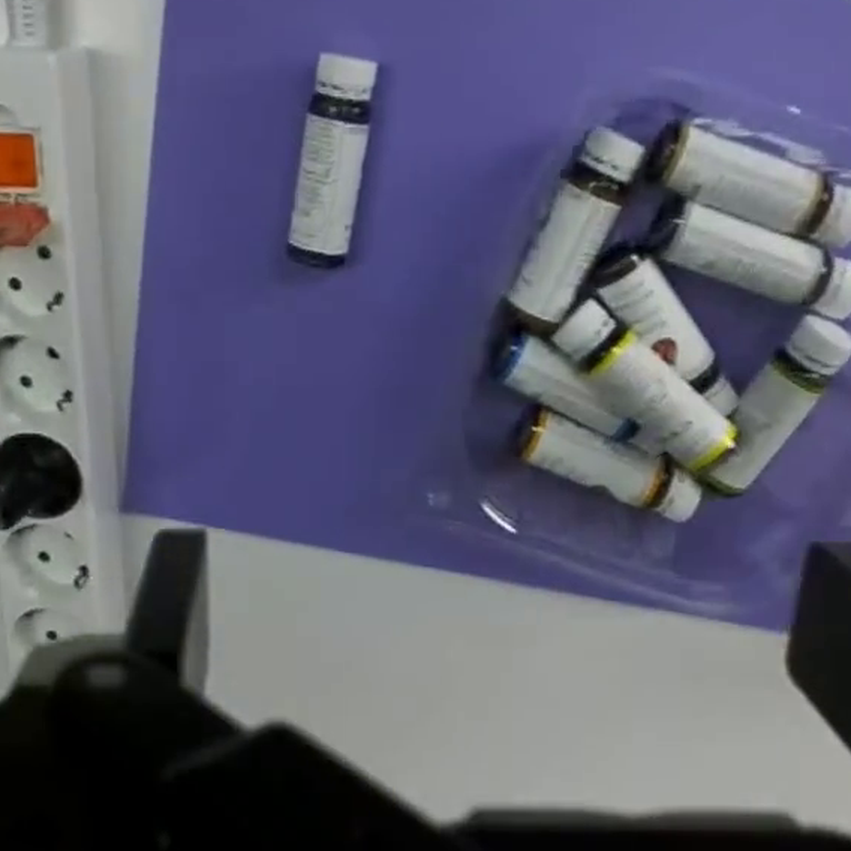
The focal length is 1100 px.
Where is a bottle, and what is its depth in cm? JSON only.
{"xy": [785, 390], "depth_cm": 42.6}
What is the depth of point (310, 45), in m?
0.419
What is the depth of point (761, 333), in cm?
43.6
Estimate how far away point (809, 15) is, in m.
0.398
